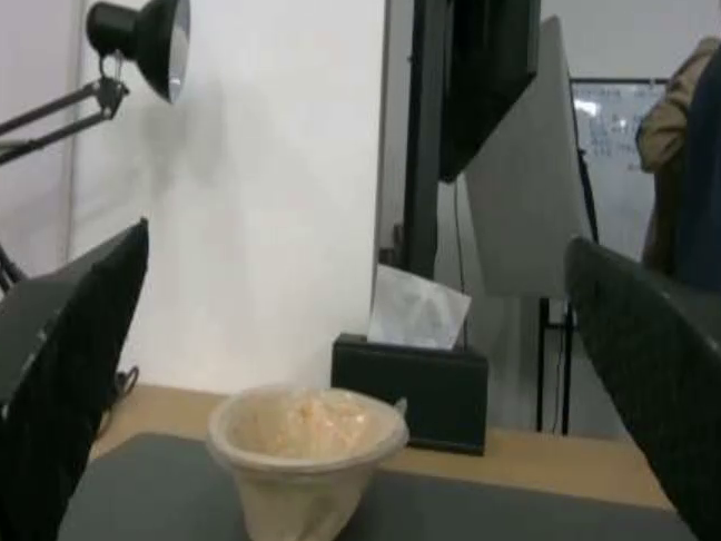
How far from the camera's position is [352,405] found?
53.4 centimetres

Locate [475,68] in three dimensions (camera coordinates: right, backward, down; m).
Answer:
(0.193, -0.938, -0.257)

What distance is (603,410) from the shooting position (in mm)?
3026

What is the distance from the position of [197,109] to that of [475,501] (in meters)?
0.653

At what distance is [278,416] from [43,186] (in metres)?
0.638

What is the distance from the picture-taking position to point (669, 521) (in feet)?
1.821

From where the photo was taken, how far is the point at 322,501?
380 mm

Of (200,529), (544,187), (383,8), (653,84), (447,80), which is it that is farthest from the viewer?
(653,84)

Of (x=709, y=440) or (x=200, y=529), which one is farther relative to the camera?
(x=200, y=529)

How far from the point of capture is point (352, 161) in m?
0.885

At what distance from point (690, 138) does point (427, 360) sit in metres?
1.101

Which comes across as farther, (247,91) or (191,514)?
(247,91)

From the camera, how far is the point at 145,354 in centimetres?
91.3

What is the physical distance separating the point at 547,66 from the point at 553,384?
151.3cm

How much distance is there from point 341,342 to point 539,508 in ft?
0.916

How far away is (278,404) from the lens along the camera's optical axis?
52.1cm

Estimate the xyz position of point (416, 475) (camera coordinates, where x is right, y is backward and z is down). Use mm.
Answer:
(58, -590, 165)

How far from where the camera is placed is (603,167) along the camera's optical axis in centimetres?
283.5

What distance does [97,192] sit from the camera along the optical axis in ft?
3.030

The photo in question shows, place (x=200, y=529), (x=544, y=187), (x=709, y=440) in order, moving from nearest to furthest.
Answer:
(x=709, y=440) < (x=200, y=529) < (x=544, y=187)

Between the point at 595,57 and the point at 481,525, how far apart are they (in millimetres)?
2881

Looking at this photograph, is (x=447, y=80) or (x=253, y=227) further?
(x=447, y=80)

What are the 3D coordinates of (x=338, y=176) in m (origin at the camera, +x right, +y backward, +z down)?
(-0.038, -0.886, -0.115)
